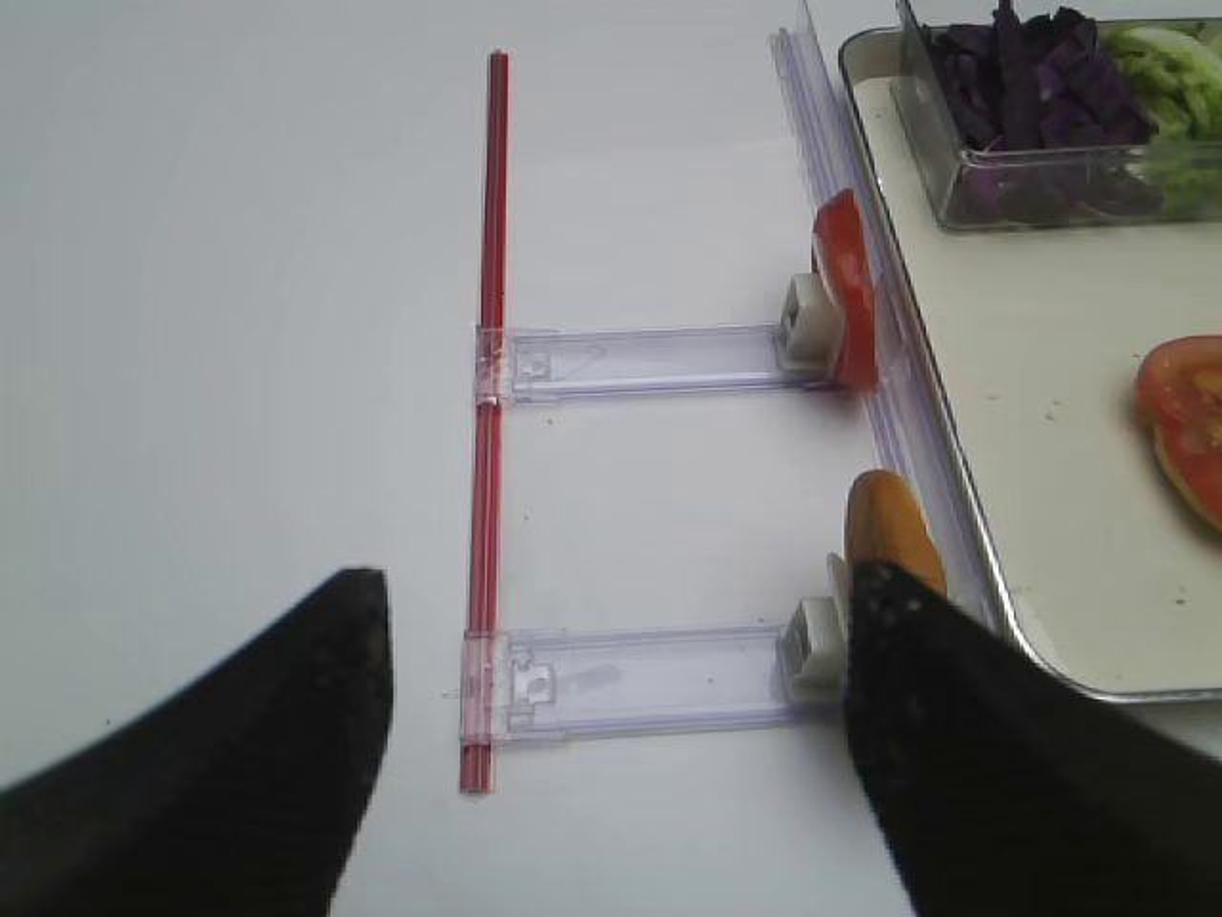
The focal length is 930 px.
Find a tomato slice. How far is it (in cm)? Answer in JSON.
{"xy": [842, 262], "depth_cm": 36.5}
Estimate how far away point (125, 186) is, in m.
0.48
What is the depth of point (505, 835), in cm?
30.6
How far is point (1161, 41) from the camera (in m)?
0.48
